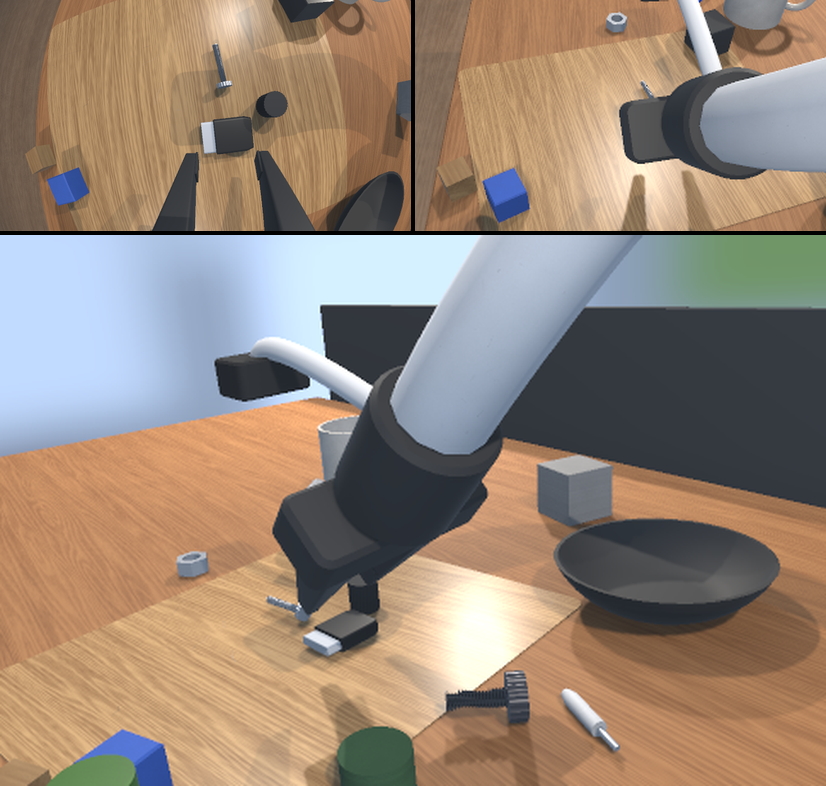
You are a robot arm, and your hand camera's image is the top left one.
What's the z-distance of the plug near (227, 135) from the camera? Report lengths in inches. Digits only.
6.6
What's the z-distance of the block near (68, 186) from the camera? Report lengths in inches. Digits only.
5.7
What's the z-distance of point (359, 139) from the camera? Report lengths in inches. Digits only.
7.2
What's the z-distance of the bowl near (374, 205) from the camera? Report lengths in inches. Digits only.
7.0
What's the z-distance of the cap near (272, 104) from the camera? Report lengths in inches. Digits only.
6.1
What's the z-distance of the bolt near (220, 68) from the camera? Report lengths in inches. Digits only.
6.7
